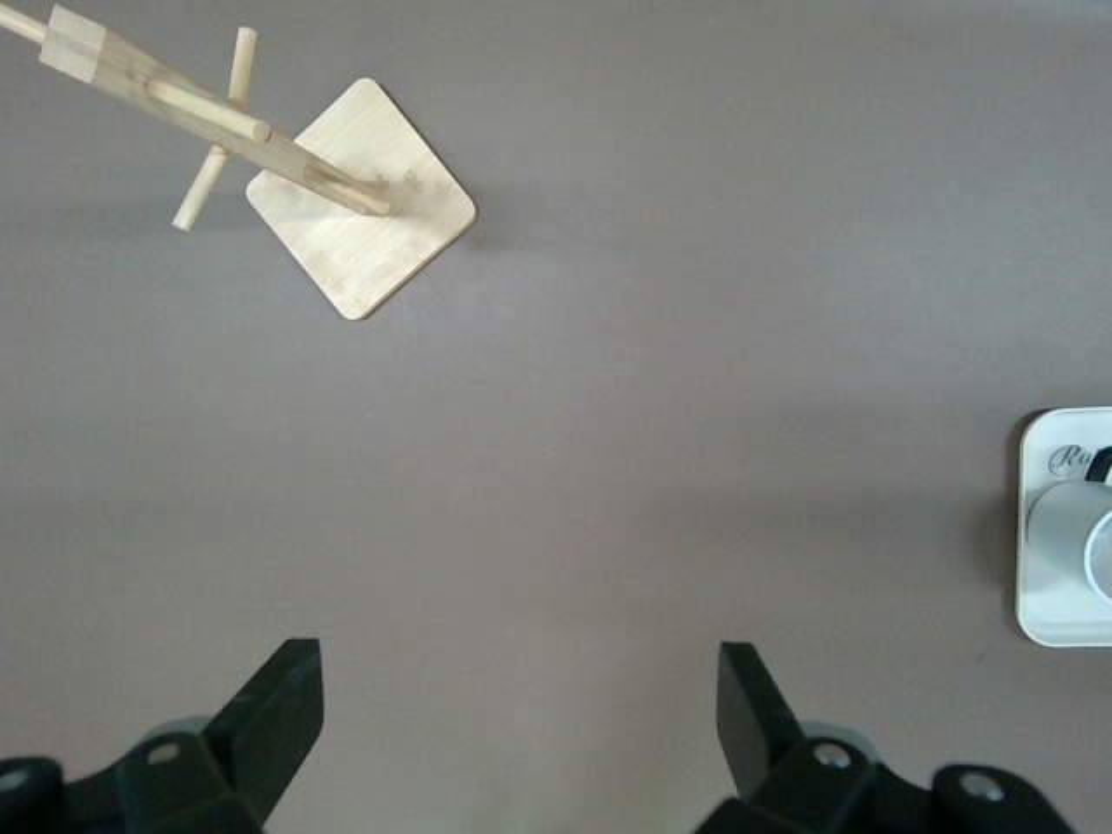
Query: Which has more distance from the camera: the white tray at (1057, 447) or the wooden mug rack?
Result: Looks like the white tray.
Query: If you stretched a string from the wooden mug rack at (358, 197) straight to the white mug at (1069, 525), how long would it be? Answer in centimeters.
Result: Looks like 63.0 centimeters.
